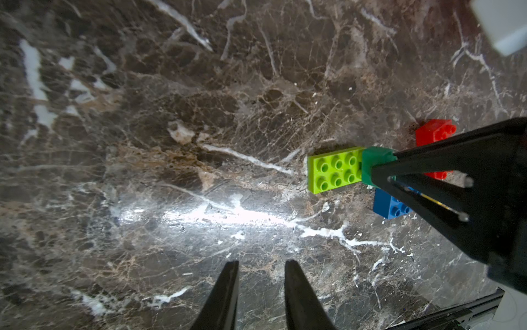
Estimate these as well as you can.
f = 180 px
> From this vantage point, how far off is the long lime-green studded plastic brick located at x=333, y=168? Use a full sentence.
The long lime-green studded plastic brick located at x=333, y=168 sits 16.9 centimeters from the camera.
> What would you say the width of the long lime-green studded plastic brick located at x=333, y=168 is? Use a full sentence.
A gripper closing on the long lime-green studded plastic brick located at x=333, y=168 needs an opening of about 3.2 centimeters.
